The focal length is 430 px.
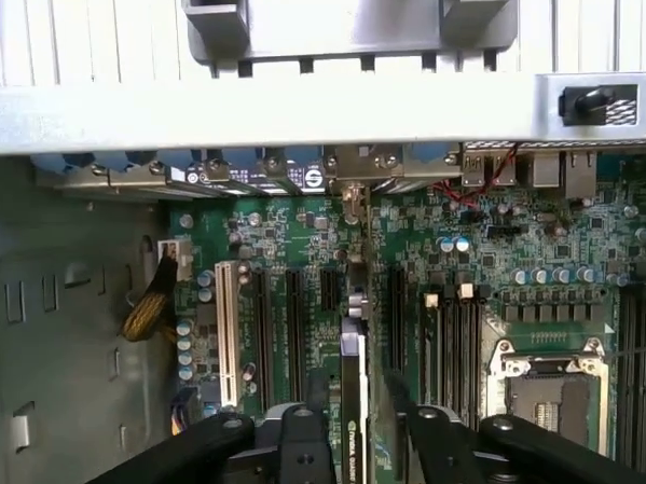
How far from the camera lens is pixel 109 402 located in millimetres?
196

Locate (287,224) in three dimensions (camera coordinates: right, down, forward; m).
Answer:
(-0.021, -0.010, 0.258)

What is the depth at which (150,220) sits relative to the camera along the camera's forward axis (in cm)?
24.7

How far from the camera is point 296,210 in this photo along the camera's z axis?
0.844 ft

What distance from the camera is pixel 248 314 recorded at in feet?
0.850

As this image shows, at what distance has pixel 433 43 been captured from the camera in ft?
0.878

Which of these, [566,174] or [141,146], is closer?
[141,146]

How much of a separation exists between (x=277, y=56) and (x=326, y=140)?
18.8 cm

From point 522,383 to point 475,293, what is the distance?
6.9 centimetres

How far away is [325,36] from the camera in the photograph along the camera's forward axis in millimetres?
265

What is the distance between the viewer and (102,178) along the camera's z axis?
147 mm

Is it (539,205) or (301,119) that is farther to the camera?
(539,205)

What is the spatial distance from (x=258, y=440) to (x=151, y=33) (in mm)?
264

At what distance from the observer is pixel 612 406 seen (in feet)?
0.859

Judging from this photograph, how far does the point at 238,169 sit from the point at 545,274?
0.196m

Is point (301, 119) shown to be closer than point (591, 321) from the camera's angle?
Yes

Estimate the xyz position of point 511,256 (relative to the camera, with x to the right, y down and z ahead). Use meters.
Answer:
(0.115, 0.009, 0.257)
